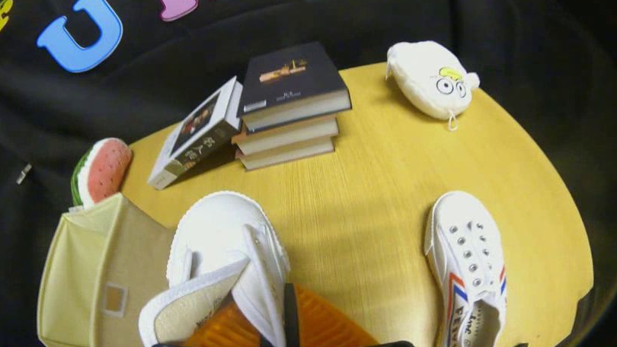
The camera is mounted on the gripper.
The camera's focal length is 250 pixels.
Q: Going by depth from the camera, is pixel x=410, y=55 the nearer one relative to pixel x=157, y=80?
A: yes
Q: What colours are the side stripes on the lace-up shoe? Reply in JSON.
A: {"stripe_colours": ["red", "blue"]}
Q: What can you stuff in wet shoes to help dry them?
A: Crumpled newspaper
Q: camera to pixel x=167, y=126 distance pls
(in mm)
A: 686
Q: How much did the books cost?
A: Can't tell from the photo
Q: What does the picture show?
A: A gripper with orange fingers is at a white shoe on a yellow wooden table, with another shoe, some books, a white plush toy, a watermelon-like item and a beige fabric bin around it.
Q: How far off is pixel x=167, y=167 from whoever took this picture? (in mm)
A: 431
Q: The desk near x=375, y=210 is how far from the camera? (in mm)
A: 330
